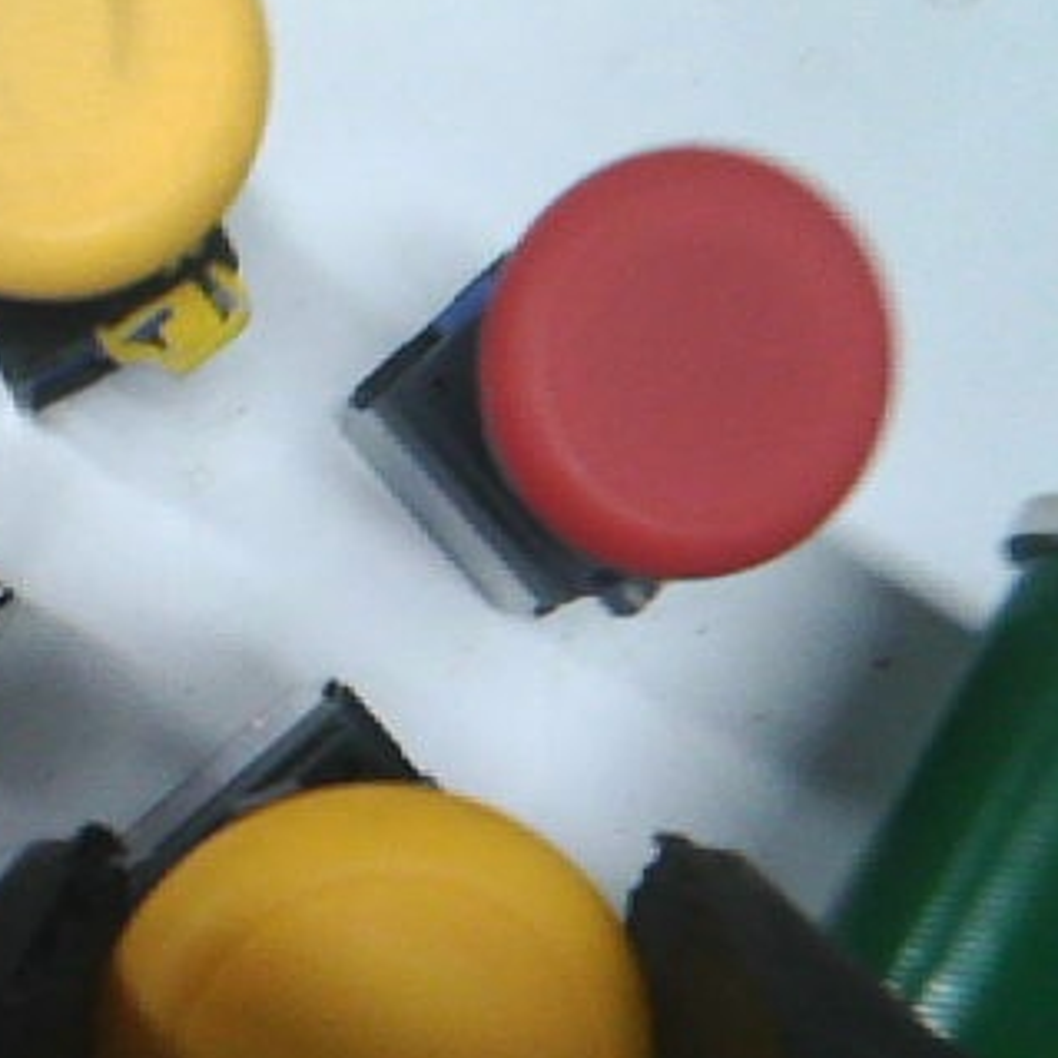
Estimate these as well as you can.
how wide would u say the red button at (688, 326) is 4 centimeters
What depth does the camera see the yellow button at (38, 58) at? 14 centimeters
